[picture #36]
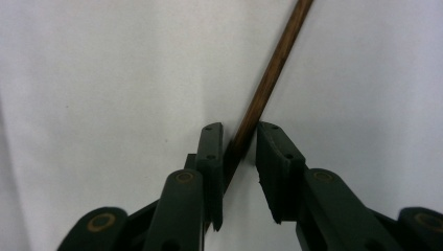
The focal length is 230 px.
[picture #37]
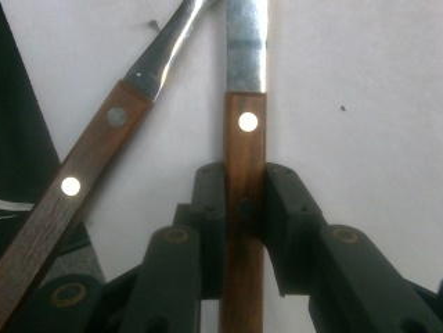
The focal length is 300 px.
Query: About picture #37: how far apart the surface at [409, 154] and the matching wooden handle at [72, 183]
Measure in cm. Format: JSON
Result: {"estimate_cm": 12.6}
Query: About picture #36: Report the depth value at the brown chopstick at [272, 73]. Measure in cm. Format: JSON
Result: {"estimate_cm": 10.2}
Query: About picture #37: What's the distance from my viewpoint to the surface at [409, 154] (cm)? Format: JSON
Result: {"estimate_cm": 12.0}
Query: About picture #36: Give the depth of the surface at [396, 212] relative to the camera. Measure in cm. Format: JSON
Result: {"estimate_cm": 11.5}
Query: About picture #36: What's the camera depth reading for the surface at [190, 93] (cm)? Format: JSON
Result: {"estimate_cm": 10.7}
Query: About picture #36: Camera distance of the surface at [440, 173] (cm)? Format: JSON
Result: {"estimate_cm": 11.1}
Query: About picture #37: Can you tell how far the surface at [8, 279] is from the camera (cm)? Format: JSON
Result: {"estimate_cm": 8.3}
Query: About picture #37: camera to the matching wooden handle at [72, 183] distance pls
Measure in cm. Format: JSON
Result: {"estimate_cm": 10.0}
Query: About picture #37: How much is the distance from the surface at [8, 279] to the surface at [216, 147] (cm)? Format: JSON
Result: {"estimate_cm": 7.6}
